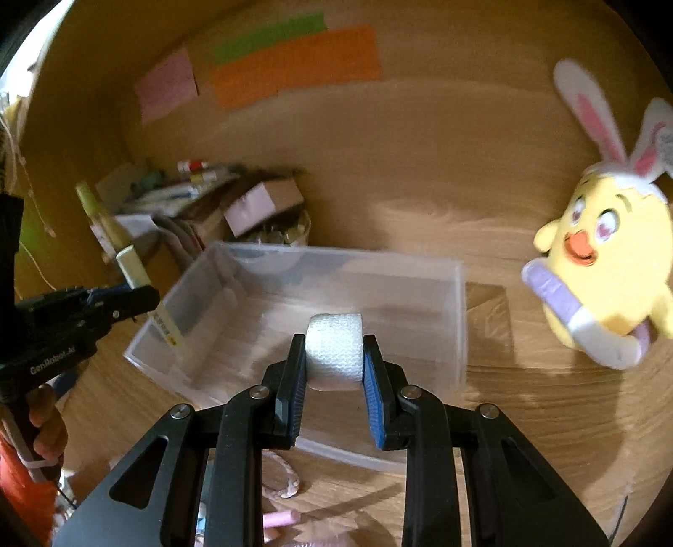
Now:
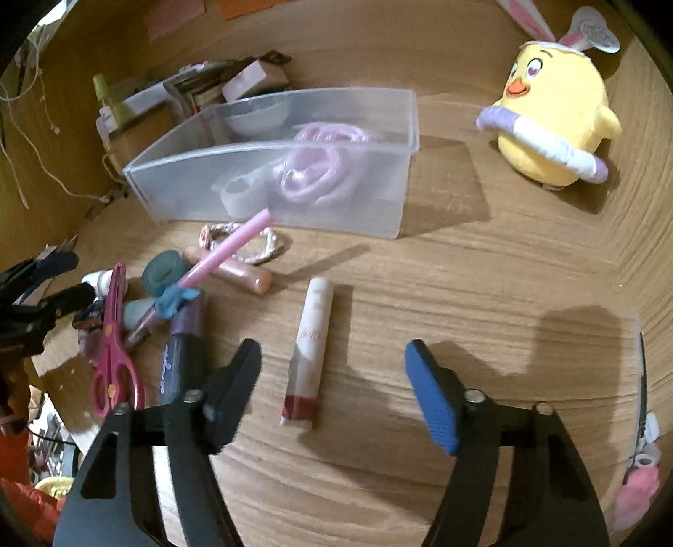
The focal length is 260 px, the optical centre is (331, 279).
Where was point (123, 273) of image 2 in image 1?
hidden
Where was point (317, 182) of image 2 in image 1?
hidden
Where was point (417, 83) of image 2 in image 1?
[457, 206]
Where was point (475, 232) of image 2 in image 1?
hidden
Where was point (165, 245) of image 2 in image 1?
hidden
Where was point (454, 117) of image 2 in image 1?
[494, 245]
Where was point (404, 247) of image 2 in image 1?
hidden
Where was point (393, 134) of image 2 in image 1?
[429, 306]
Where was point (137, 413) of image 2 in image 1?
on the gripper
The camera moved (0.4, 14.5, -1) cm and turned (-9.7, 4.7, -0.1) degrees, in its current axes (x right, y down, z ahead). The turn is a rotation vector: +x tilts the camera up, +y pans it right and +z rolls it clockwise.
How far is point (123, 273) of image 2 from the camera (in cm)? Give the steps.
In image 1: hidden, so can't triangulate
Depth by eye ~ 16.4 cm
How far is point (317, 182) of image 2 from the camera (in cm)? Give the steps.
In image 1: hidden, so can't triangulate
Depth by eye ~ 15.8 cm
